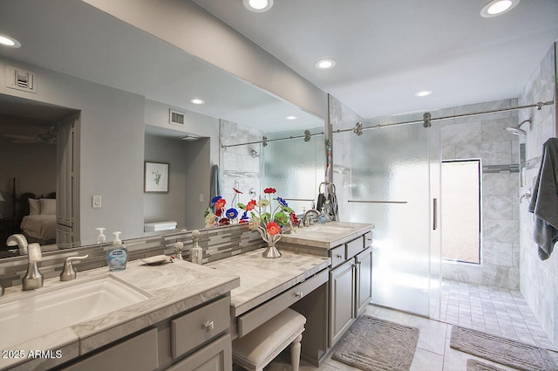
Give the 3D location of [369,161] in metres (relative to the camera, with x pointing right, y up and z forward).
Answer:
(1.08, 0.28, 3.15)

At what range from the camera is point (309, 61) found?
2330 mm

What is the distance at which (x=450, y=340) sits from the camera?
7.64 feet

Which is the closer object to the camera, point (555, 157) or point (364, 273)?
point (555, 157)

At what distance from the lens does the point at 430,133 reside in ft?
9.10

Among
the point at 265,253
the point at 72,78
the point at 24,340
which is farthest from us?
the point at 265,253

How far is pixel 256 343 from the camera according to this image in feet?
4.55

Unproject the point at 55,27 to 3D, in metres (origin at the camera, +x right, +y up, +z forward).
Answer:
(-0.94, 0.67, 1.11)

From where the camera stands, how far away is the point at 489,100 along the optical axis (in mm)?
3549

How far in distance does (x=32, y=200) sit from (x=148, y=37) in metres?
0.93

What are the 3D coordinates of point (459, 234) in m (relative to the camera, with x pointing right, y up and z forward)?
(2.74, -0.74, 4.01)

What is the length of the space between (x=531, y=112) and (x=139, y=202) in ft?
12.8

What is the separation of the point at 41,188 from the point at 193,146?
2.51 feet

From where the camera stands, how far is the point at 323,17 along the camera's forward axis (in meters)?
1.74

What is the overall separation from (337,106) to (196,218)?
8.02ft

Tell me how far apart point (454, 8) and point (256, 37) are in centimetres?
130

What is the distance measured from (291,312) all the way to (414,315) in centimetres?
189

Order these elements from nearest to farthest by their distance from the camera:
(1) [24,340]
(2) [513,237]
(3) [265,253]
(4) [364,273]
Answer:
1. (1) [24,340]
2. (3) [265,253]
3. (4) [364,273]
4. (2) [513,237]

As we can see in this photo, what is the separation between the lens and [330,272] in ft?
6.33

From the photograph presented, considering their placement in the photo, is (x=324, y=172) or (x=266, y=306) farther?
(x=324, y=172)

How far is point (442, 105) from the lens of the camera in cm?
368

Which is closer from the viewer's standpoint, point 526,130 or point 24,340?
point 24,340

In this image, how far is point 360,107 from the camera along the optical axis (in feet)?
12.2
